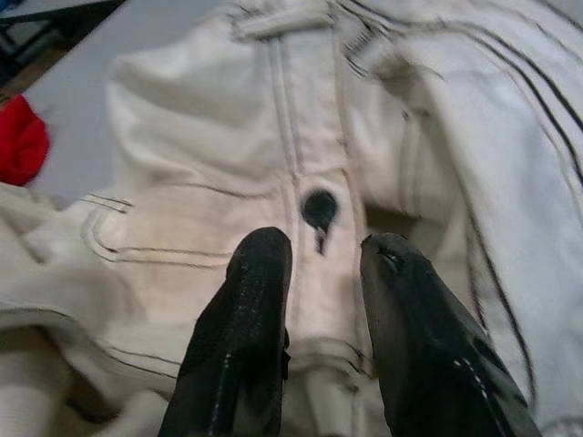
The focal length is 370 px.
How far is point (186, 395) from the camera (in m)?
0.057
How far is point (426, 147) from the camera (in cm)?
11.2
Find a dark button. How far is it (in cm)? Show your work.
Location: (319, 208)
Edges: (301, 215), (332, 225)
Span in pixels = √((332 − 301)² + (225 − 215)²) = 33 px
Real span ≈ 1.3 cm
Distance from the camera = focal length × real span ÷ span in pixels = 370 × 1.3 ÷ 33 = 14.6 cm
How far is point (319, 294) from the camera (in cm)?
11.3
